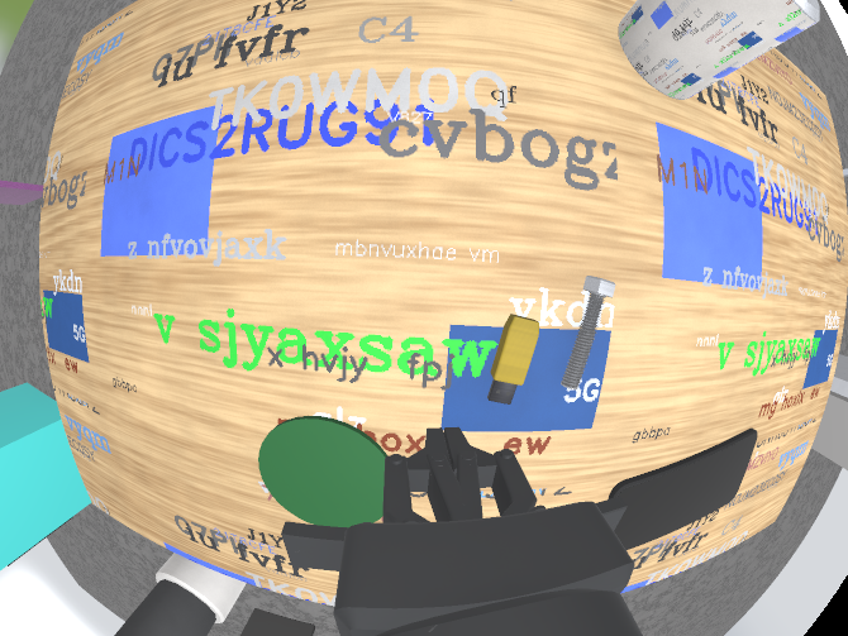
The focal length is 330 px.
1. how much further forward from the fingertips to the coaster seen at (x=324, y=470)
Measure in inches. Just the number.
1.1
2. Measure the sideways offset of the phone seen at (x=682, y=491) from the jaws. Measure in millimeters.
189 right
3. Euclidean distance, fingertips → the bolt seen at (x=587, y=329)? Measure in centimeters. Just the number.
8.6
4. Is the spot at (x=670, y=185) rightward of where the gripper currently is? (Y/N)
Y
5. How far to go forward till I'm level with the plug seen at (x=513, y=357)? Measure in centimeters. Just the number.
1.9
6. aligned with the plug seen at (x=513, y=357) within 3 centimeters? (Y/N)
N
